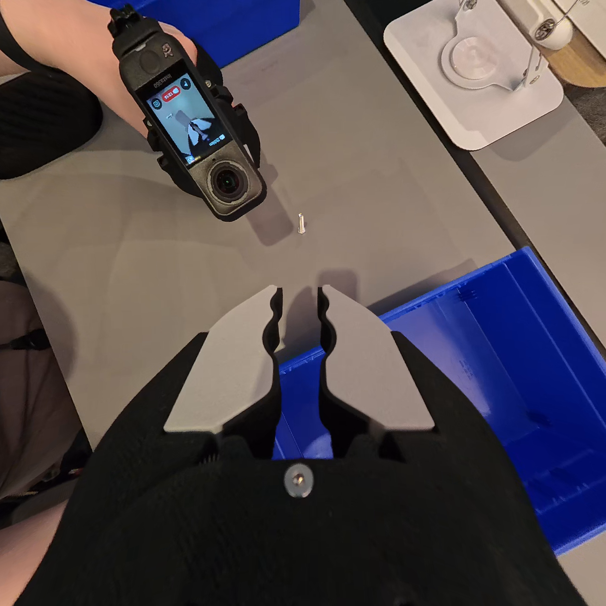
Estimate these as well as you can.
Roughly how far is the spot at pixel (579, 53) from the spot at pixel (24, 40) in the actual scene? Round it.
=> 42 centimeters
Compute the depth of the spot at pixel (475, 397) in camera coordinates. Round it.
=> 30 centimeters
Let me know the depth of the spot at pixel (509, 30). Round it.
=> 35 centimeters
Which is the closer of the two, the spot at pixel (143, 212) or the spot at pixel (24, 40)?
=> The spot at pixel (24, 40)
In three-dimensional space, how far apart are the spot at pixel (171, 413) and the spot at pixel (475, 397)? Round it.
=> 34 centimeters
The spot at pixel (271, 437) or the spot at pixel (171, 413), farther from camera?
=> The spot at pixel (271, 437)
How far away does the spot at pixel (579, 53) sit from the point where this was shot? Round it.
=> 20 centimeters
